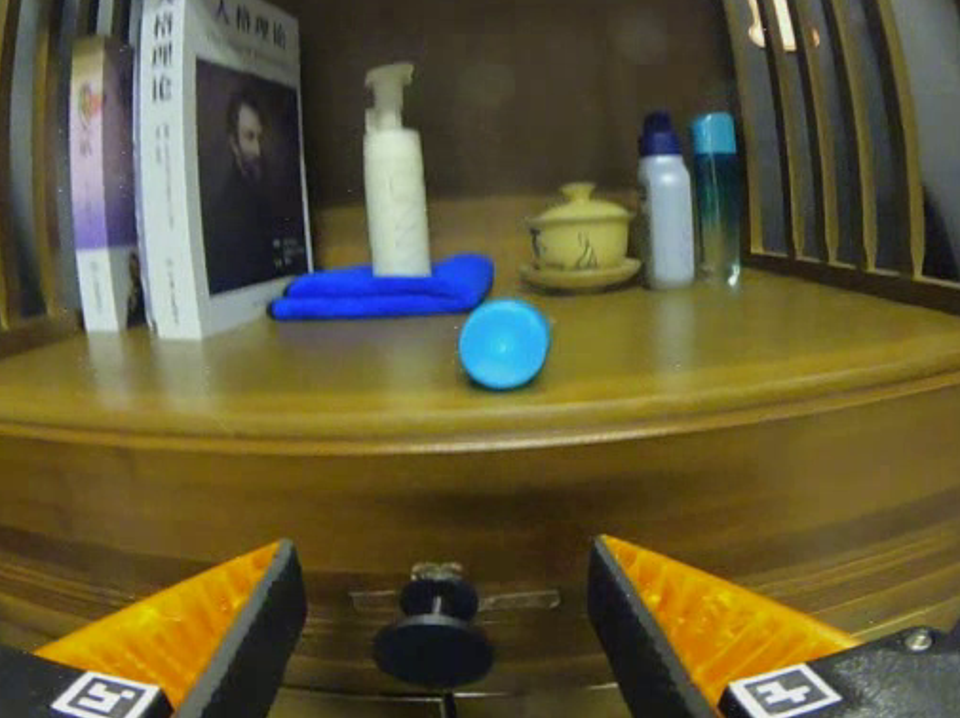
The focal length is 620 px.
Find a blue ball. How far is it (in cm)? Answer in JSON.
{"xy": [504, 342], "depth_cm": 21.6}
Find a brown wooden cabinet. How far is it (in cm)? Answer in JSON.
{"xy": [464, 472], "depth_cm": 19.1}
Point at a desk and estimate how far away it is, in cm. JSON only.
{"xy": [729, 348], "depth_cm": 25.0}
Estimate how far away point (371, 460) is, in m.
0.192
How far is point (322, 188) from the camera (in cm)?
54.7
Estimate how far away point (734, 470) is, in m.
0.186
